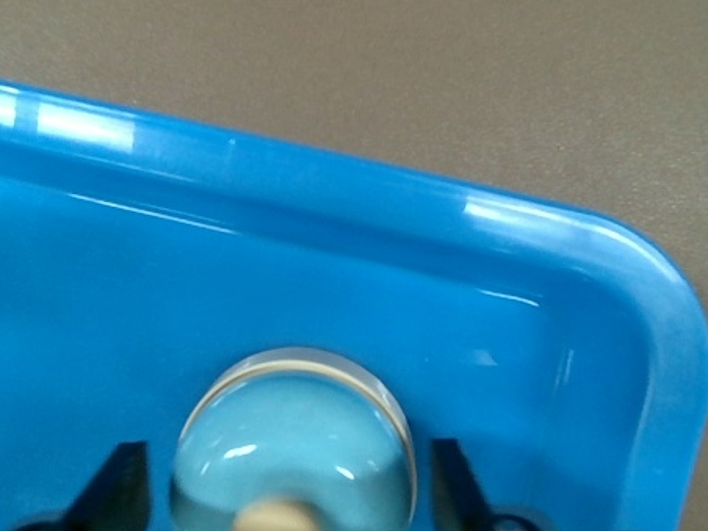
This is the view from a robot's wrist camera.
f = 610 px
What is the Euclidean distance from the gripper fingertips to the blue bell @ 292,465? Approximately 3.4 centimetres.
